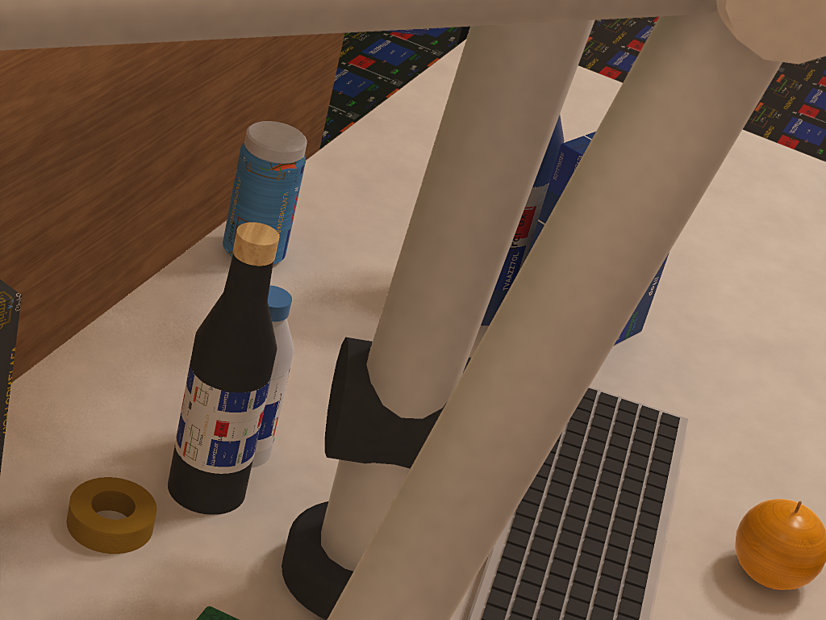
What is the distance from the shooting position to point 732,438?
1545 millimetres

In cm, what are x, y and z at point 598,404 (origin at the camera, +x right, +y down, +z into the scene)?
(16.2, 8.2, 151.2)

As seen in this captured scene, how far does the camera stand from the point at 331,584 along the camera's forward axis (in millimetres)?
1216

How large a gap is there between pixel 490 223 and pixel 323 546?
334 millimetres

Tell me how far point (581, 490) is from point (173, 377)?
349mm

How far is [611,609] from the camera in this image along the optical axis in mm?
1286

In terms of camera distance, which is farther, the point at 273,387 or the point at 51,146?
the point at 51,146

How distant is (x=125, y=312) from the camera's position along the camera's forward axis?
1499 mm

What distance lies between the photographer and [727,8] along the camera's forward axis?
2.222 feet

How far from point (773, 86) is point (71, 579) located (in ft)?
10.89

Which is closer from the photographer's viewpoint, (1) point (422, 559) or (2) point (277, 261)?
(1) point (422, 559)

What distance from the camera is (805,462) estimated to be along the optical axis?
153.9 cm

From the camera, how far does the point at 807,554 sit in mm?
1338

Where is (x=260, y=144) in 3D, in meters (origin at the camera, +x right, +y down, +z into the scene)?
(-0.135, -0.147, 1.541)

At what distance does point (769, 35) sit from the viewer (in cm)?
68.8

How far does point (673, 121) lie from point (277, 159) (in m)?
0.86

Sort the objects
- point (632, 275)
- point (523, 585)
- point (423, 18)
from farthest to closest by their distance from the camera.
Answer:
1. point (523, 585)
2. point (632, 275)
3. point (423, 18)
